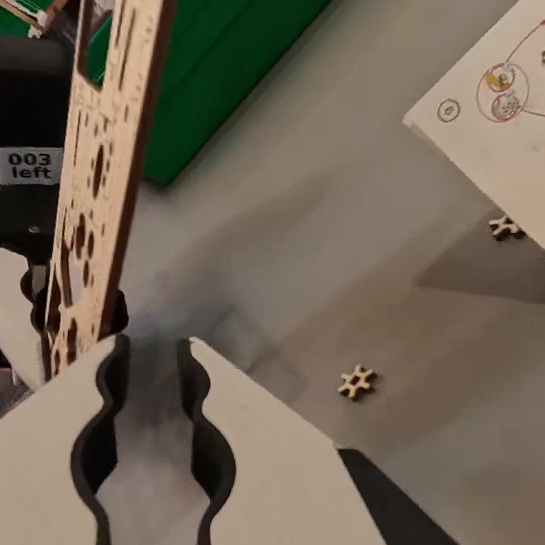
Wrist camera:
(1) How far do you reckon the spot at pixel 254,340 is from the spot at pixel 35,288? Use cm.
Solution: ~12.5 centimeters
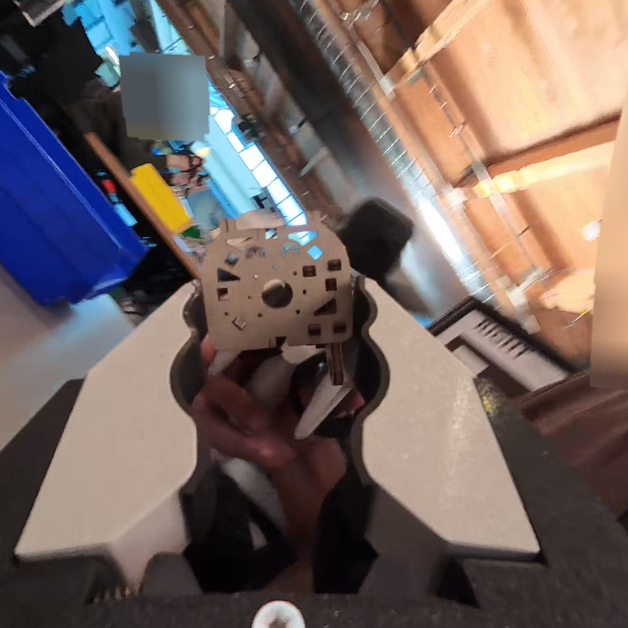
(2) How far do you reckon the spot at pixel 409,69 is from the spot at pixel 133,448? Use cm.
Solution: ~434.7 centimeters
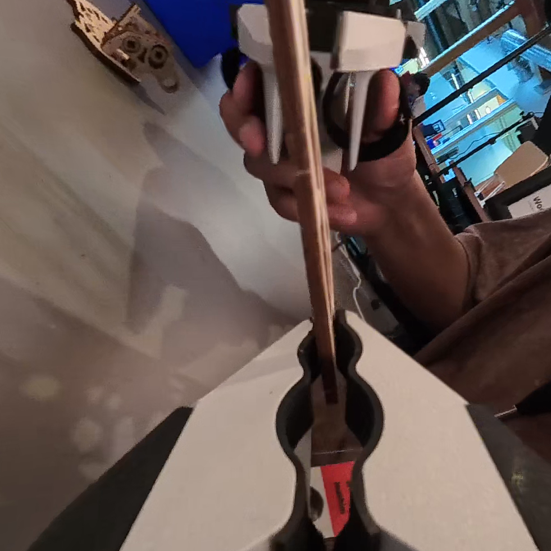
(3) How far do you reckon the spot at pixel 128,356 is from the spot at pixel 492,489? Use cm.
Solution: ~15.2 centimeters
